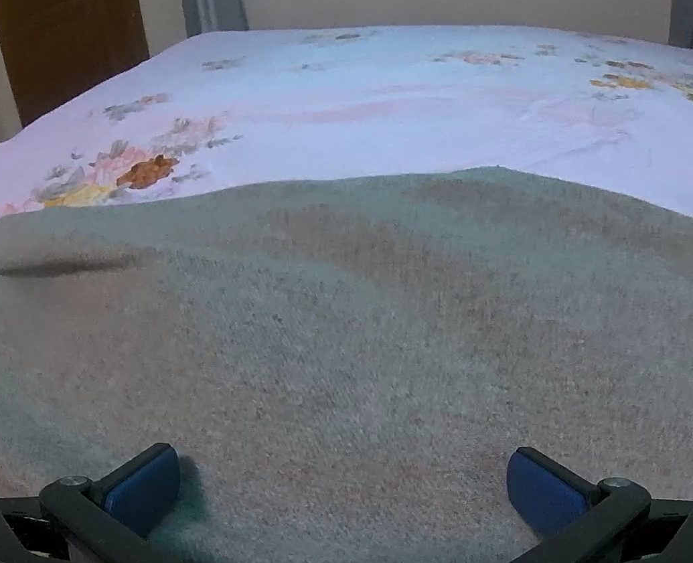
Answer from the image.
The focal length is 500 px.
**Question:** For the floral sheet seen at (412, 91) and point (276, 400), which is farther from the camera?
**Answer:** the floral sheet seen at (412, 91)

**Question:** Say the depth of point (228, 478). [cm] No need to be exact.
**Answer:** 14 cm

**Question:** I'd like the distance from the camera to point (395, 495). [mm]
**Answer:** 134 mm

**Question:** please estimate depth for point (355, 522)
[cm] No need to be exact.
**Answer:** 13 cm

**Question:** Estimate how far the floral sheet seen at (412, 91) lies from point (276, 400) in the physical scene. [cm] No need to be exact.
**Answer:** 45 cm

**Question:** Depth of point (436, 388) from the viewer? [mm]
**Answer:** 166 mm

